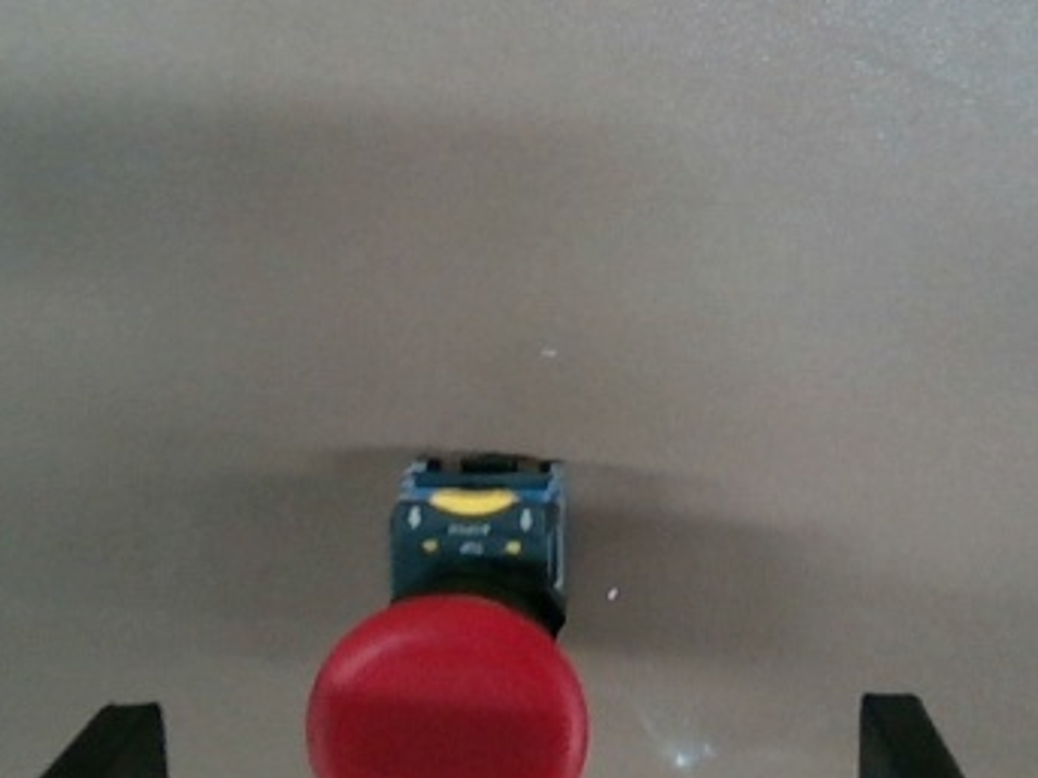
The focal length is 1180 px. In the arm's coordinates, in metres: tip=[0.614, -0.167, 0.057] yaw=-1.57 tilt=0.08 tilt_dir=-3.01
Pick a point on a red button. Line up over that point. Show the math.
Red button: pixel (446, 706)
Going straight down, the gripper lands at: (519, 726)
Gap right in the image ≈ -0.010 m
Gap up in the image ≈ 0.005 m
Image right, in the arm's axes = (cos(yaw), sin(yaw)) = (cos(-1.57), sin(-1.57)) = (0.001, -1.000)
Image up, in the arm's axes = (-sin(yaw), cos(yaw)) = (1.000, 0.001)
Move = gap right × image right + gap up × image up = -0.010 × (0.001, -1.000) + 0.005 × (1.000, 0.001) = (0.005, 0.010) m
Target = tip + move = (0.614, -0.167) + (0.005, 0.010) = (0.619, -0.157) m
Distance to move = √(0.005² + 0.010²) = 0.011 m
Lined up before moving (within 0.02 m)? 0.011 < 0.02, so yes
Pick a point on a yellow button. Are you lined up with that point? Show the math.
Yellow button: pixel (458, 497)
Going straight down, the gripper lands at: (519, 726)
Gap right in the image ≈ -0.012 m
Gap up in the image ≈ 0.020 m
Image right, in the arm's axes = (cos(yaw), sin(yaw)) = (cos(-1.57), sin(-1.57)) = (0.001, -1.000)
Image up, in the arm's axes = (-sin(yaw), cos(yaw)) = (1.000, 0.001)
Move = gap right × image right + gap up × image up = -0.012 × (0.001, -1.000) + 0.020 × (1.000, 0.001) = (0.020, 0.012) m
Target = tip + move = (0.614, -0.167) + (0.020, 0.012) = (0.634, -0.155) m
Distance to move = √(0.020² + 0.012²) = 0.023 m
Lined up (within 0.02 m)? 0.023 ≥ 0.02, so no
